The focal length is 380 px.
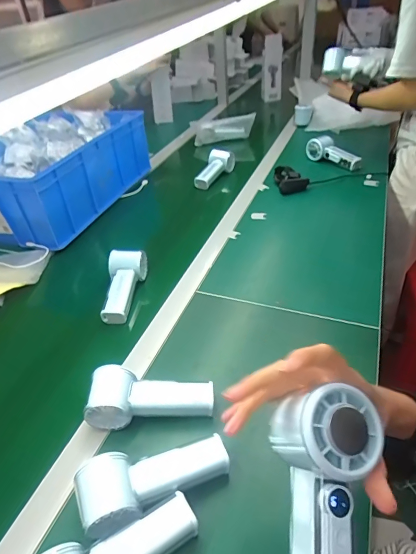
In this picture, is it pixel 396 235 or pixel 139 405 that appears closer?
pixel 139 405

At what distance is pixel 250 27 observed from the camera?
175.1 cm

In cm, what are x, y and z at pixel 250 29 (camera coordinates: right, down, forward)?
(19.4, -114.6, 176.5)

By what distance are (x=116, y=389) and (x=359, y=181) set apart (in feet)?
2.655

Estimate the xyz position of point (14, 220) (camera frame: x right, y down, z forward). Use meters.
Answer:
(-0.408, -0.119, 0.804)

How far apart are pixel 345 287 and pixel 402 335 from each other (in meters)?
0.214

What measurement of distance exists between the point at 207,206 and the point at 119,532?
992 millimetres

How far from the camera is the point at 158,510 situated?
14.36 inches

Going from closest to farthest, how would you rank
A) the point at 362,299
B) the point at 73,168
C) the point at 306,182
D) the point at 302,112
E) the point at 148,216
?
the point at 73,168
the point at 306,182
the point at 362,299
the point at 148,216
the point at 302,112

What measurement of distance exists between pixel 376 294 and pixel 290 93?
3.292 ft

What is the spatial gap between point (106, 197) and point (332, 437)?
848 millimetres

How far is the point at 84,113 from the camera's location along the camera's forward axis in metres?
1.092

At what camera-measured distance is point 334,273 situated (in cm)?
105.0

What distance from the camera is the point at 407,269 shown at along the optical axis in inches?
43.47

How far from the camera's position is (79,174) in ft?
2.796

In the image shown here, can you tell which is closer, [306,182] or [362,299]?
[306,182]

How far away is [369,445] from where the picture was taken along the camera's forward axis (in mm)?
243

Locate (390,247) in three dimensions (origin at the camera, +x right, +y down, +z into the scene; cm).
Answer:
(50.7, -8.4, 106.3)

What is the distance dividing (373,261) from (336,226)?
0.487 feet

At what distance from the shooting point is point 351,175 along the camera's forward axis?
1006 millimetres

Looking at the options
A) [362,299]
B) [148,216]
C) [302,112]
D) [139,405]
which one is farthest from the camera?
[302,112]

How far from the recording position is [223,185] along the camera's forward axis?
1152 mm
